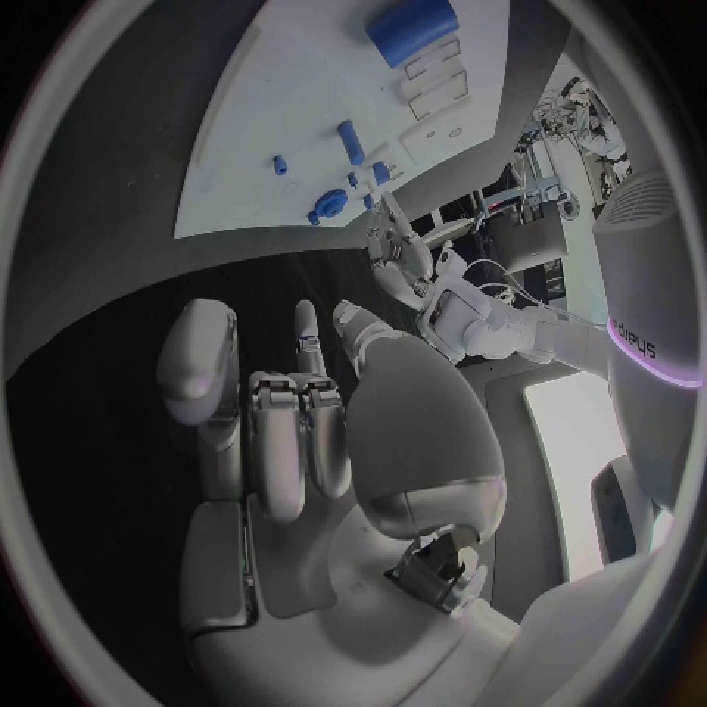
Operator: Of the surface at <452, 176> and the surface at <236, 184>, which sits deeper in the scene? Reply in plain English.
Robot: Of the pair the surface at <452, 176> and the surface at <236, 184>, the one farther out is the surface at <452, 176>.
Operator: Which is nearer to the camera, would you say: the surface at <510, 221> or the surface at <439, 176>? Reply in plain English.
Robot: In the depth comparison of the surface at <510, 221> and the surface at <439, 176>, the closer one is the surface at <439, 176>.
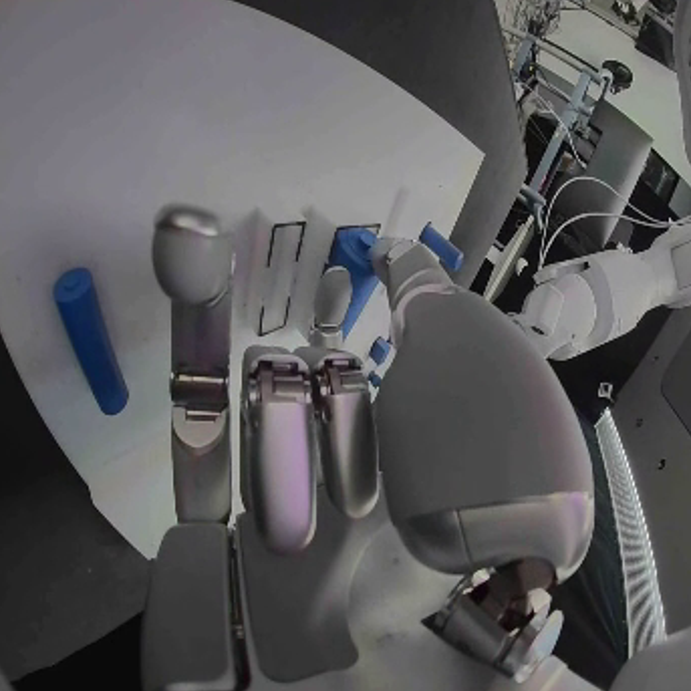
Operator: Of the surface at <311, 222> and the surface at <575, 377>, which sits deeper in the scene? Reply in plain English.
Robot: Of the pair the surface at <311, 222> and the surface at <575, 377>, the one farther out is the surface at <575, 377>.
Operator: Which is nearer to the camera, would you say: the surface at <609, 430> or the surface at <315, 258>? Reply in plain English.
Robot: In the depth comparison of the surface at <609, 430> and the surface at <315, 258>, the closer one is the surface at <315, 258>.
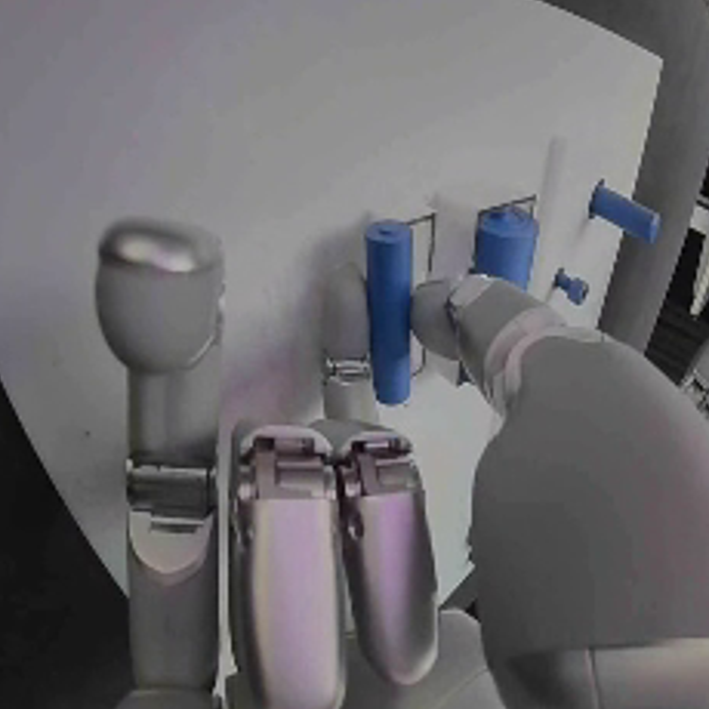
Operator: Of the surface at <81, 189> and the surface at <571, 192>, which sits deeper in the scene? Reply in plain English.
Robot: Of the pair the surface at <81, 189> and the surface at <571, 192>, the one farther out is the surface at <571, 192>.
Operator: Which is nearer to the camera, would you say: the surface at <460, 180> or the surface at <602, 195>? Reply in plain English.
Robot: In the depth comparison of the surface at <460, 180> and the surface at <602, 195>, the closer one is the surface at <460, 180>.
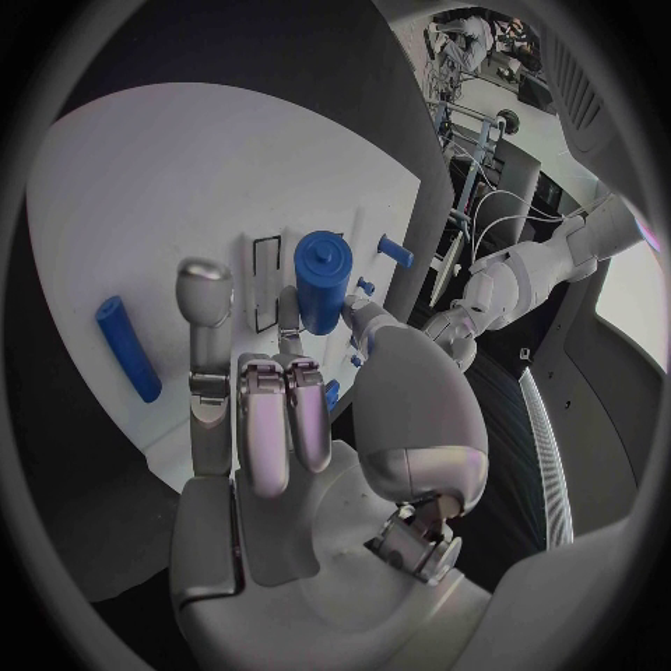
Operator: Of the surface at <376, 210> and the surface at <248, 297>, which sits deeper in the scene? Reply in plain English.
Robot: Of the pair the surface at <376, 210> and the surface at <248, 297>, the one farther out is the surface at <376, 210>.
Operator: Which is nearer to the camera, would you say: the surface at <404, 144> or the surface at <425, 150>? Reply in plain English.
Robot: In the depth comparison of the surface at <404, 144> and the surface at <425, 150>, the closer one is the surface at <404, 144>.
